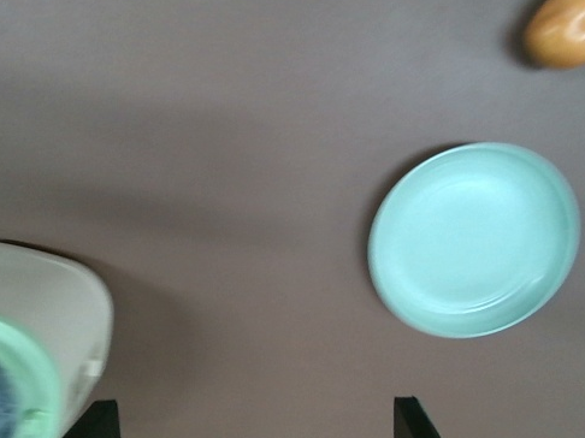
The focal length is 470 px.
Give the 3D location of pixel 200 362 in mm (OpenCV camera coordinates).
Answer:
(-103, 162, 514)

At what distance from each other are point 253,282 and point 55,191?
0.219 metres

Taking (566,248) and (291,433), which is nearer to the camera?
(566,248)

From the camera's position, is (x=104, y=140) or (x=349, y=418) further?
(x=349, y=418)

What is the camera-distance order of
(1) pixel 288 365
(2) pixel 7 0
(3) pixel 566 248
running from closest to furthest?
1. (2) pixel 7 0
2. (3) pixel 566 248
3. (1) pixel 288 365

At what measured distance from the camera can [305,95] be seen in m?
0.440

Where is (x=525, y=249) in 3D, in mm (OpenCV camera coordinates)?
(237, 31, 469)

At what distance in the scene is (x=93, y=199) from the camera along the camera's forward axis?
1.530ft

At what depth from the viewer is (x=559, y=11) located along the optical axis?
0.380 metres

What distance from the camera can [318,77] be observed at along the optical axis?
0.436 meters

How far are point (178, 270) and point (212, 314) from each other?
0.201 ft

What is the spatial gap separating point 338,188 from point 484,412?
318mm

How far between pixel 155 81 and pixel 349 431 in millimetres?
438

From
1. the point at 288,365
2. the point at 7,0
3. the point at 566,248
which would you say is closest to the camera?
the point at 7,0

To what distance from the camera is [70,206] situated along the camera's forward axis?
0.468 metres

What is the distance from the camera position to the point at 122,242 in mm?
478

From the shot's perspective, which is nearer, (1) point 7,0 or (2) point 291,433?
(1) point 7,0

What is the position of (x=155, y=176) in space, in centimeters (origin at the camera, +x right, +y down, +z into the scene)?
(-13.5, -4.2, 46.0)

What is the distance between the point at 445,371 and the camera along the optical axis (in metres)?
0.516

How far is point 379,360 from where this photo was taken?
512 mm

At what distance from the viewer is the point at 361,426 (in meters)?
0.535

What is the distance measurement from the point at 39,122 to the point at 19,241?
12.7cm

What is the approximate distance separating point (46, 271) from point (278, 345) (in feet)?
0.808
